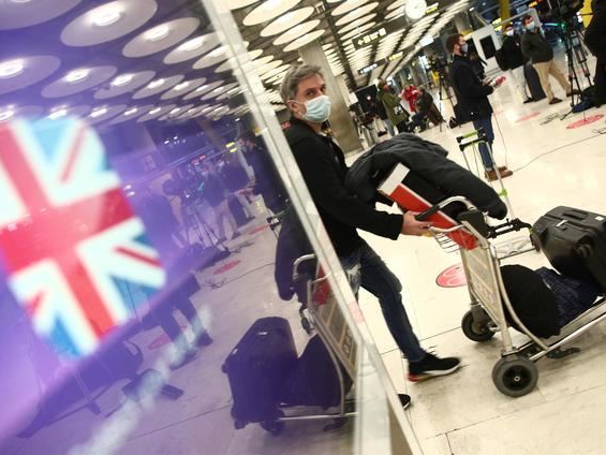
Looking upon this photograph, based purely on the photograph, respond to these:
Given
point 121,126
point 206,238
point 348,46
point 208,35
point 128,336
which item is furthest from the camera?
point 348,46

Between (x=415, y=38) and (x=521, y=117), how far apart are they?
19.6m

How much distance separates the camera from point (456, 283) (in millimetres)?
3193

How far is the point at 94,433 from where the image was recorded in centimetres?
56

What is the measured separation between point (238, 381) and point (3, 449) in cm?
66

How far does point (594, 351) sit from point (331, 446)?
4.54ft

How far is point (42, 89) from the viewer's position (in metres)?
0.64

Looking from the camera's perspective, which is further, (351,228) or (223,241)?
(351,228)

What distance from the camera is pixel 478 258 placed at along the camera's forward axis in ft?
6.57

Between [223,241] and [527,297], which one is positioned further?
[527,297]

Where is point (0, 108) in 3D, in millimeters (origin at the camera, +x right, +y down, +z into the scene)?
(-385, -151, 571)

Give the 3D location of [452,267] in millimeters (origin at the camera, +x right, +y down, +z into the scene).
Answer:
(1174, 317, 3510)

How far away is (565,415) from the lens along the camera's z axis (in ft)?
5.58

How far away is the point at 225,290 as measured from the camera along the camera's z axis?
1093mm

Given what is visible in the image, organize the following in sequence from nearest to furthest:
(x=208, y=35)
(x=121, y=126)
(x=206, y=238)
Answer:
1. (x=121, y=126)
2. (x=206, y=238)
3. (x=208, y=35)

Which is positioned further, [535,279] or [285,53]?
[285,53]

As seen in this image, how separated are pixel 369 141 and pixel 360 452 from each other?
1524 centimetres

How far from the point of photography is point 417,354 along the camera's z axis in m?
2.29

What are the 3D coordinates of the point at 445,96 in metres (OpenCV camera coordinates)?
(6.05, -5.57, 18.90)

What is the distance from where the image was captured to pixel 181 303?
82 centimetres

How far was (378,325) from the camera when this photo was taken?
3186 mm

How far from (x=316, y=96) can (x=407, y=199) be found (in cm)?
63

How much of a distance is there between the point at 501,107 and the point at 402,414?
1062 cm
